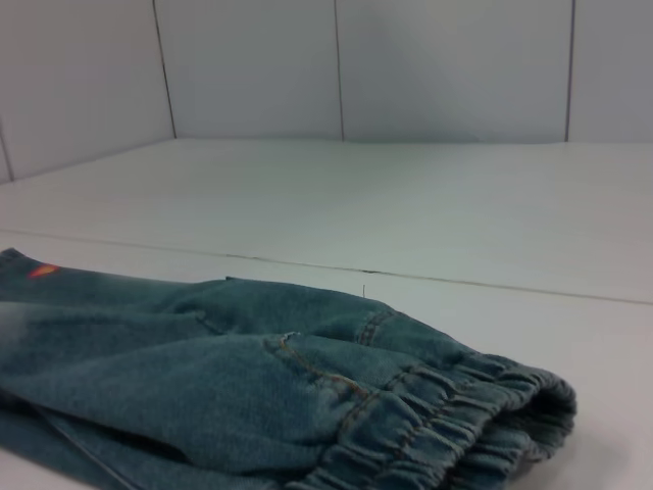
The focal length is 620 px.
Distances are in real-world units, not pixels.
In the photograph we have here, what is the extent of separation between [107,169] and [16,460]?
2.556 ft

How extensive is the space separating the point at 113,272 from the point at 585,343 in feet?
1.27

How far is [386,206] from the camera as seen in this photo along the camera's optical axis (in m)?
0.70

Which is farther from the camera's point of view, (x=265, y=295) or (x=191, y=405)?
(x=265, y=295)

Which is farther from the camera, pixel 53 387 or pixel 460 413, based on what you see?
pixel 53 387

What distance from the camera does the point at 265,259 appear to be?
55.4 centimetres

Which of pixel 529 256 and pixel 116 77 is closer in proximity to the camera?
pixel 529 256

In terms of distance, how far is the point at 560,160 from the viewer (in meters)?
0.86

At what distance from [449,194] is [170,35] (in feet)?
2.29

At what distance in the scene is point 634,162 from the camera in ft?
2.67

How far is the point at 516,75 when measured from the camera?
0.95 m

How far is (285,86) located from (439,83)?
11.01 inches

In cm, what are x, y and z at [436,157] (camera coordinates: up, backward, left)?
(13.6, -94.2, -15.7)

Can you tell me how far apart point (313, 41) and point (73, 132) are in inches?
16.73

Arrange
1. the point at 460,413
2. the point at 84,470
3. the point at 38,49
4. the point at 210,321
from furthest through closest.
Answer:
the point at 38,49 > the point at 210,321 > the point at 84,470 > the point at 460,413

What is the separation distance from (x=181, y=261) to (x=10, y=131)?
532 mm

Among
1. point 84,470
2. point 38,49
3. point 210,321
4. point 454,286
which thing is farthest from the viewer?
point 38,49

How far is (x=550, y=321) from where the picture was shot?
403mm

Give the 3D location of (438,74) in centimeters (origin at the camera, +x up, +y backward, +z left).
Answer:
(27.6, -99.2, -16.8)

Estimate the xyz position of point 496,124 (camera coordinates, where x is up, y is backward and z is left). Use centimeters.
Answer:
(19.5, -98.7, -26.0)

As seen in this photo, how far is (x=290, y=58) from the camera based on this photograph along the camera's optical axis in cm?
108.3

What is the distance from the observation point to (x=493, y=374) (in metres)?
0.23

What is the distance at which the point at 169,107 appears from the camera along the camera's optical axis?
3.955 feet
